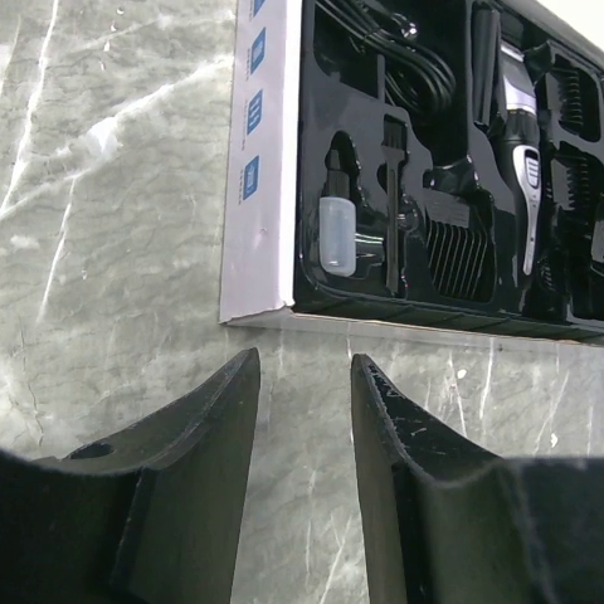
Should the camera swing right or left to bring the black moulded plastic insert @ (452, 313) toward the centre of the view? Answer in JSON. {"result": "right"}
Looking through the wrist camera, on which side of the gripper would you not find the black moulded plastic insert @ (452, 313): left or right? Answer in JSON. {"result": "left"}
